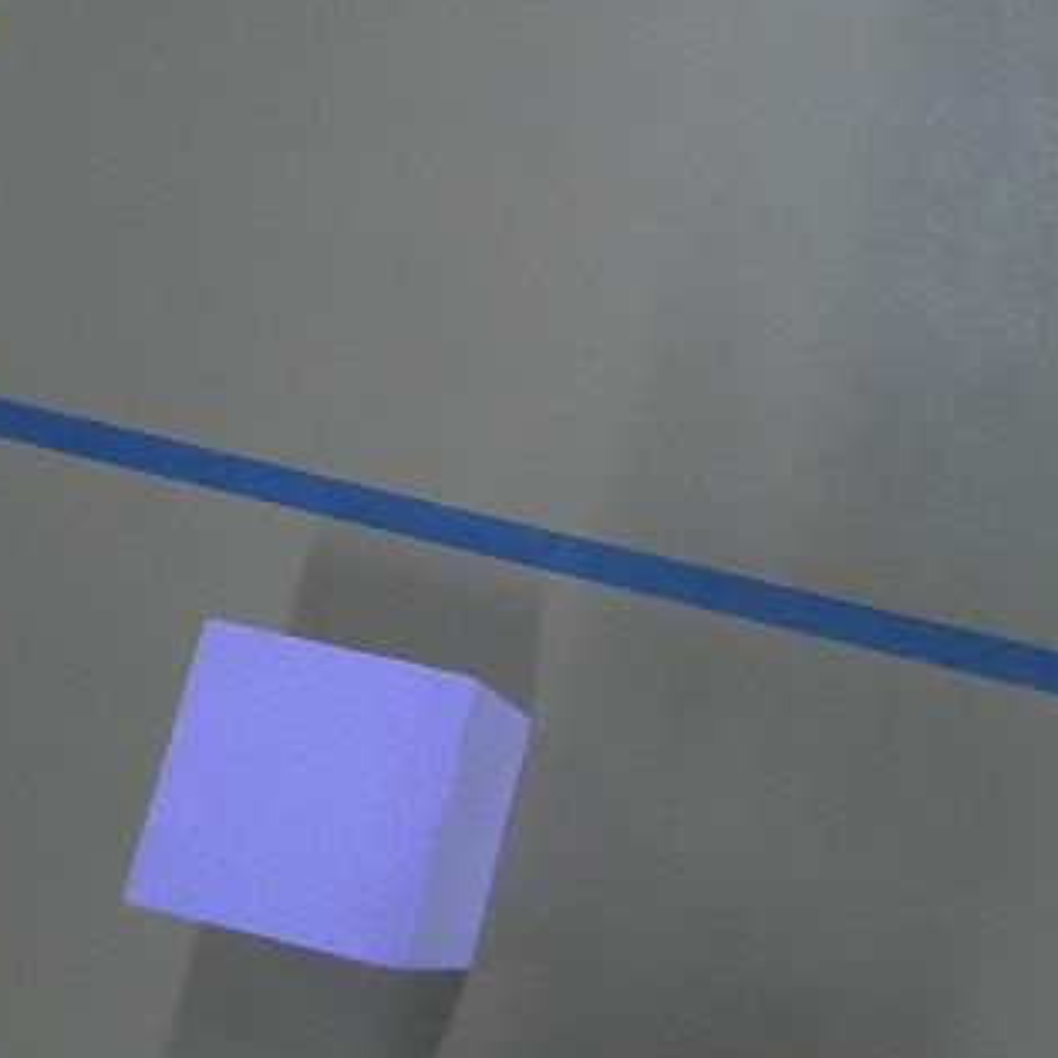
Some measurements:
<question>In the real world, how wide is the purple block? Reply in plain English.</question>
<answer>Around 3.0 in, I'd say.</answer>
